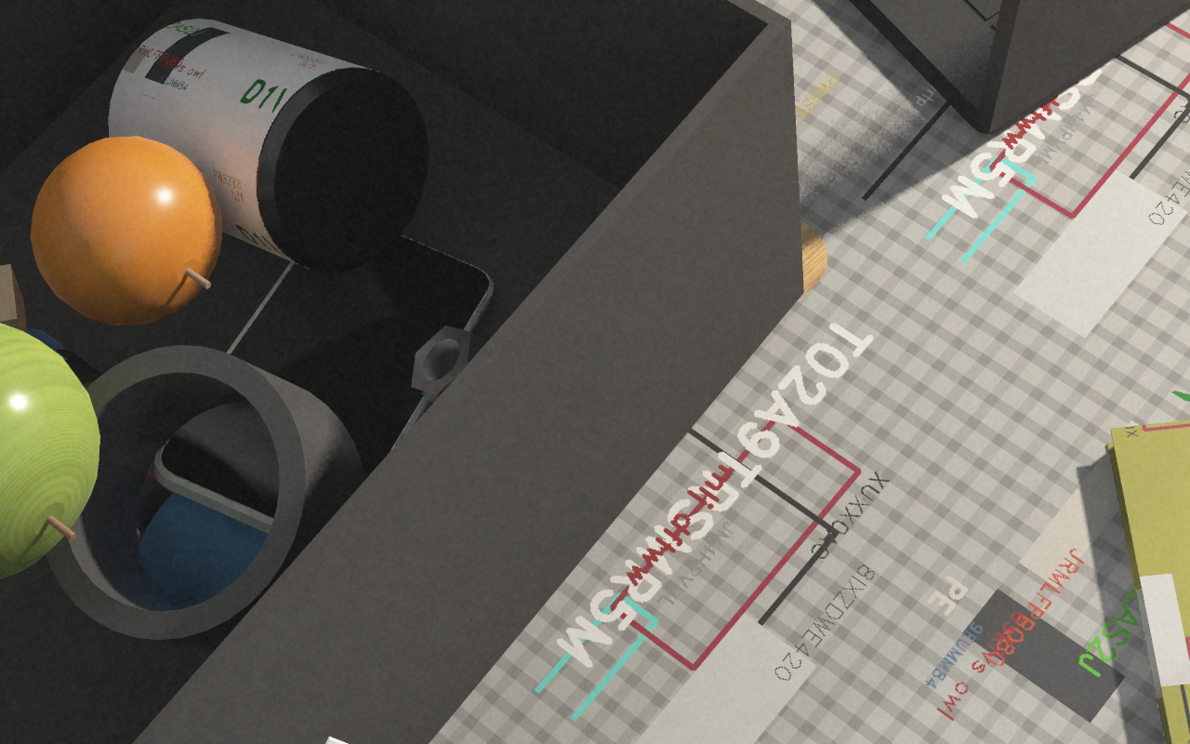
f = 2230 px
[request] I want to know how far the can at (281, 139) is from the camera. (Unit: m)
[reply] Roughly 0.764 metres.
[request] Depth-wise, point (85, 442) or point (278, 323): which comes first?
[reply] Going with point (85, 442).
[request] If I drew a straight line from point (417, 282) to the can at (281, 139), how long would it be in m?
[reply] Roughly 0.094 metres in a straight line.
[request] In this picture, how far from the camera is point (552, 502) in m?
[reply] Estimated at 0.744 metres.
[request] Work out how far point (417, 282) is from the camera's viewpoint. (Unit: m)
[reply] 0.834 metres or so.
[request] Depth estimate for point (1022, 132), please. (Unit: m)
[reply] Close to 0.861 metres.
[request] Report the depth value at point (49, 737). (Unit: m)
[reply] It's about 0.784 metres away.
